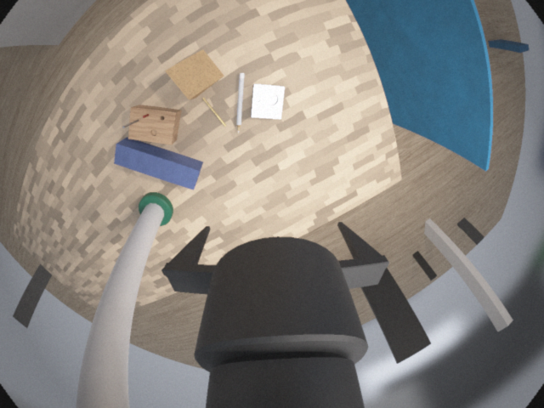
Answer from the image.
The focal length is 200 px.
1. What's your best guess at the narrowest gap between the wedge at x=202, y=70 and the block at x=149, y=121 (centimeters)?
3.6
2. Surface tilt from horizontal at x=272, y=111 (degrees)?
2
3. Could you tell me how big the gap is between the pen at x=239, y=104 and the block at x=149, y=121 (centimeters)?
11.1
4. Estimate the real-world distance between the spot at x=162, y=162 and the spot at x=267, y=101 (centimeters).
23.0
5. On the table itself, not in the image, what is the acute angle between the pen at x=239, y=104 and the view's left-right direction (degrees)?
85
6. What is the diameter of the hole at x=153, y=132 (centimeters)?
1.3
